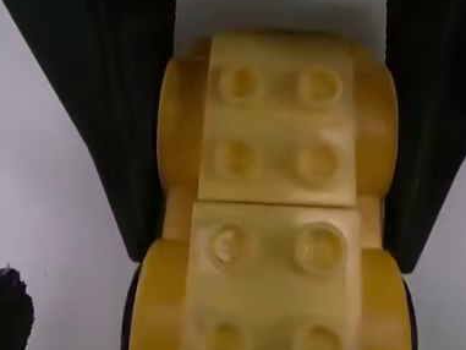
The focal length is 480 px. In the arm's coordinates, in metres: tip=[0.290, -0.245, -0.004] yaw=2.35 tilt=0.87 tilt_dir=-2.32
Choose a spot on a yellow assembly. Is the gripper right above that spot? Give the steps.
Yellow assembly: pixel (270, 309)
Spot straight below the gripper: (257, 298)
Error right in the picture: about 0.003 m
Error up in the picture: about -0.003 m
Picture right, in the arm's axes = (cos(yaw), sin(yaw)) = (cos(2.35), sin(2.35)) = (-0.703, 0.711)
Picture up, in the arm's axes = (-sin(yaw), cos(yaw)) = (-0.711, -0.703)
Move = error right * picture right + error up * picture up = 0.003 * (-0.703, 0.711) + (-0.003) * (-0.711, -0.703) = (0.000, 0.004) m
New position = tip + move = (0.290, -0.245) + (0.000, 0.004) = (0.290, -0.241) m
Length of the move = sqrt(0.000^2 + 0.004^2) = 0.004 m
Lined up (within 0.02 m)? 0.004 < 0.02, so yes
